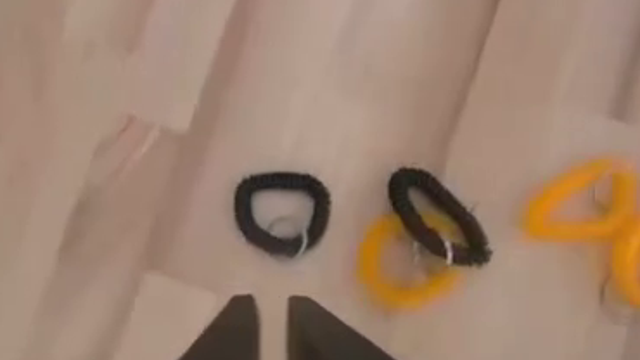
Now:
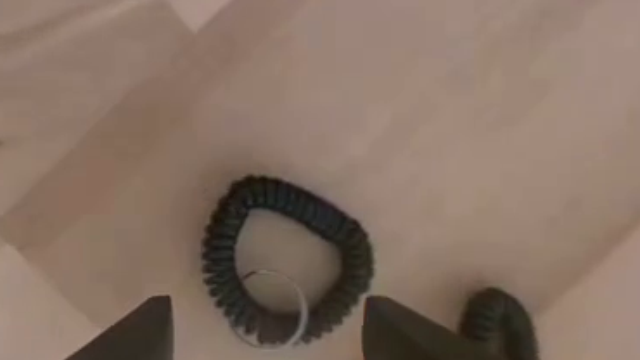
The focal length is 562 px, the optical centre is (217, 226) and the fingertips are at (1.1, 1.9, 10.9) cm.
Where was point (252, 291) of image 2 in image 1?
[274, 233]
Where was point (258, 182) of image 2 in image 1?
[249, 178]
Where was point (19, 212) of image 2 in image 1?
[148, 249]
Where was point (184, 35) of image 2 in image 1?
[180, 137]
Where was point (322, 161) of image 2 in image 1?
[280, 148]
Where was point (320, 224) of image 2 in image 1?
[292, 184]
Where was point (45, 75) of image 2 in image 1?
[130, 186]
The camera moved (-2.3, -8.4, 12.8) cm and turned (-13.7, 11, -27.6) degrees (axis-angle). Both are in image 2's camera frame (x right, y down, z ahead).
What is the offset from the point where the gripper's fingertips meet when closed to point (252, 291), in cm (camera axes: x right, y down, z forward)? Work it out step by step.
In image 1: (274, 233)
Lens distortion: small
Corrected for the turn = (274, 233) rotated by (13.7, -11, 27.6) degrees = (192, 102)
Parallax in y = 102 - 291 = -189 px
Pixels from centre = 102 - 226 = -124 px
Depth = (focal length · move down - pixels from centre · move ahead) / parallax = (562 · (-8.4) - (-124) · 12.8) / (-189) = (-4720.8 - (-1587.2)) / (-189) = -3133.6 / (-189) = 16.6 cm
Right of the camera = (x - centre x) · depth / focal length = (252 - 217) · 16.6 / 562 = 1.0 cm
Down from the camera = (y - centre y) · depth / focal length = (291 - 226) · 16.6 / 562 = 1.9 cm
Offset = (right, down, depth) - fingertips = (1.0, 1.9, 16.6) - (1.1, 1.9, 10.9) = (-0.1, 0.0, 5.7) cm
Between the fingers? no
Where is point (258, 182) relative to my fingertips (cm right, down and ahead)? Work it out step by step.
In image 1: (249, 178)
Lens distortion: small
Corrected for the turn = (249, 178) rotated by (13.7, -11, 27.6) degrees = (196, 37)
Parallax in y = 37 - 182 = -145 px
Pixels from centre = 37 - 226 = -189 px
Depth = (focal length · move down - pixels from centre · move ahead) / parallax = (562 · (-8.4) - (-189) · 12.8) / (-145) = (-4720.8 - (-2419.2)) / (-145) = -2301.6 / (-145) = 15.9 cm
Right of the camera = (x - centre x) · depth / focal length = (258 - 217) · 15.9 / 562 = 1.2 cm
Down from the camera = (y - centre y) · depth / focal length = (182 - 226) · 15.9 / 562 = -1.2 cm
Offset = (right, down, depth) - fingertips = (1.2, -1.2, 15.9) - (1.1, 1.9, 10.9) = (0.1, -3.1, 5.0) cm
Between the fingers? no
